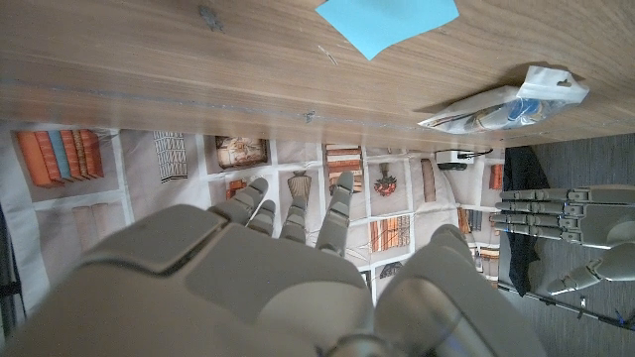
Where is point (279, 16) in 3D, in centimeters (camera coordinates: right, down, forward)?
(-3.1, -11.6, 16.3)

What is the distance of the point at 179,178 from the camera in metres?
0.575

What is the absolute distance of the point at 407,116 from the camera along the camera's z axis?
0.423m

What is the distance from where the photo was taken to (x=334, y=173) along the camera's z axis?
2.408ft

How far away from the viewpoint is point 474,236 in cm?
97.7

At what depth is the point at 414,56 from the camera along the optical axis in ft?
0.706

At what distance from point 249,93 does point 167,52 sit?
0.356 feet

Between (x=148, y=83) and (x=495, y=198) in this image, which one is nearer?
(x=148, y=83)

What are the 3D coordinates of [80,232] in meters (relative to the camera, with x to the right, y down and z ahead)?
(-0.559, 0.099, 0.511)

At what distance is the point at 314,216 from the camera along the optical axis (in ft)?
2.331

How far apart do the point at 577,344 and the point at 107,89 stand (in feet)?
9.018

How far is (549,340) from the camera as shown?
1706 mm

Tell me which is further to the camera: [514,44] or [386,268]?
[386,268]

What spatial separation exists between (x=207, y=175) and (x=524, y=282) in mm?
2334

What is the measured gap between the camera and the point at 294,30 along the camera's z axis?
17.7cm

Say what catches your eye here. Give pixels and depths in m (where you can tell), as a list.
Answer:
- blue sticky note [388,24]: 0.169 m
- clear plastic package [504,104]

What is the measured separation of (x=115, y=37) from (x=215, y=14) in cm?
10.0
